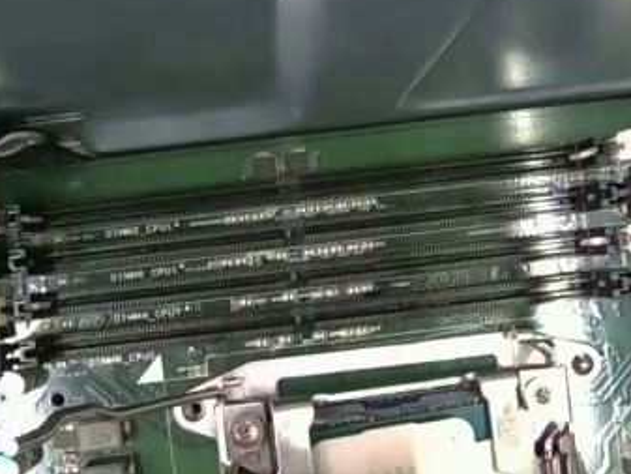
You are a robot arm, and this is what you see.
- Estimate the camera's range to pixel (437, 240). In inches, please. Round it.
- 7 inches
- Camera-to-pixel (609, 328) range in inches? Round it.
- 7 inches
- I want to know how far pixel (474, 390) is from the camera. In inches, please. Round it.
- 7 inches
- Distance, pixel (450, 381) to pixel (122, 300) in inches? Round it.
- 3 inches
